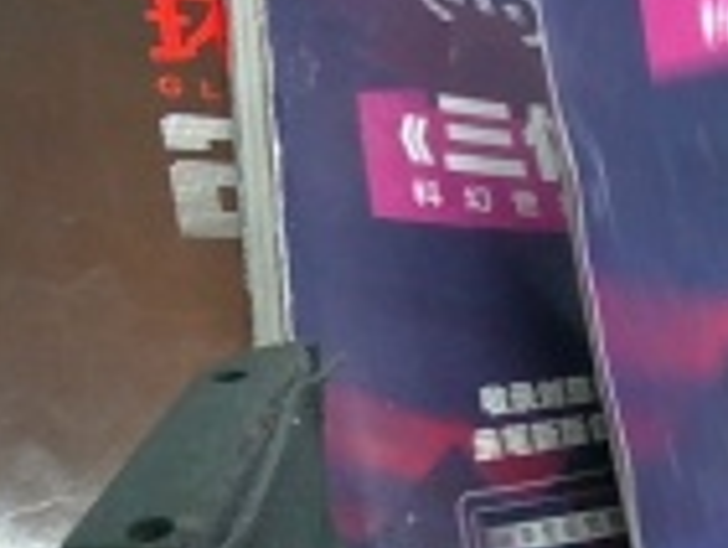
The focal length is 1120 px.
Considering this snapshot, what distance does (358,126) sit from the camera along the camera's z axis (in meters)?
0.177

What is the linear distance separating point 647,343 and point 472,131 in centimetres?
5.3

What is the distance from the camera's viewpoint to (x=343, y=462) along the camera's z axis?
149 mm

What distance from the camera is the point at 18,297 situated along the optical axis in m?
0.152

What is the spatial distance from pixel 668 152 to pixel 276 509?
0.096m

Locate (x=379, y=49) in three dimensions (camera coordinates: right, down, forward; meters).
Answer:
(0.003, -0.037, 0.189)

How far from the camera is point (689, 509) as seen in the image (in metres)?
0.152

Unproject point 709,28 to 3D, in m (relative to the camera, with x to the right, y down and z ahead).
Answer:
(0.049, -0.035, 0.155)

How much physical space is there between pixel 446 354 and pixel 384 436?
0.060 feet

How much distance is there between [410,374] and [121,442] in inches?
1.57

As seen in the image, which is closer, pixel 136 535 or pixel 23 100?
pixel 136 535

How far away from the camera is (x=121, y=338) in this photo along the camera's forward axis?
154 mm

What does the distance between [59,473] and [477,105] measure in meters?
0.094

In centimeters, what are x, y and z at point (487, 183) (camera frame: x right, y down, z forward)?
(2.1, -1.5, 18.6)

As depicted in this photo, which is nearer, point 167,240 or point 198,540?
point 198,540

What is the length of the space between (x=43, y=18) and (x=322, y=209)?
0.052m

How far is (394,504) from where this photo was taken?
148mm

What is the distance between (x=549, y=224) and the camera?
0.612 ft

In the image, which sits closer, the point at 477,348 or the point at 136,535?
the point at 136,535

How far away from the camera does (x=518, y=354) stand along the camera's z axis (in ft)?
0.559

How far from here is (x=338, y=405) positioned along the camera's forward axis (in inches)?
6.00
